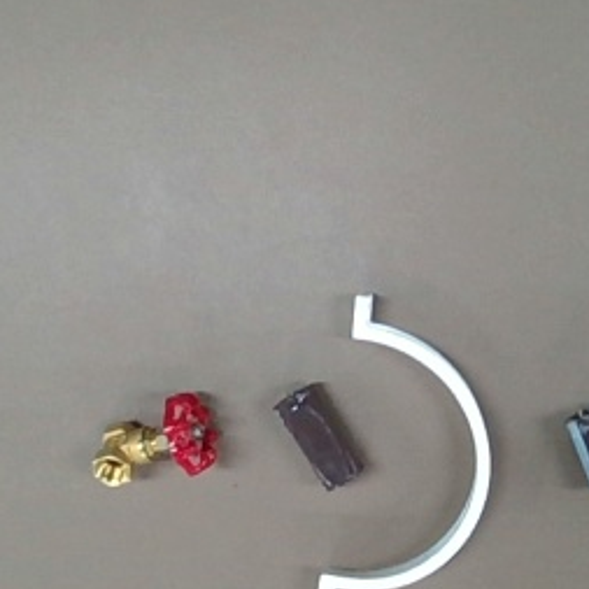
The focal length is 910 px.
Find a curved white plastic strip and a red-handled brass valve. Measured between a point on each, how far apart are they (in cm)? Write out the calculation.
Curved white plastic strip: pixel (401, 576), depth ~ 53.9 cm
Red-handled brass valve: pixel (185, 441), depth ~ 53.7 cm
Difference in the image plane ~ 15.2 cm
Depth difference = 53.9 - 53.7 = 0.2 cm
Straight-line distance = sqrt(difference in the image plane**2 + depth difference**2) = sqrt(15.2**2 + 0.2**2) = 15.2 cm
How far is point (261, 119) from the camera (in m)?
0.559
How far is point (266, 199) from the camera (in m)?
0.562
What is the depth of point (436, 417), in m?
0.553
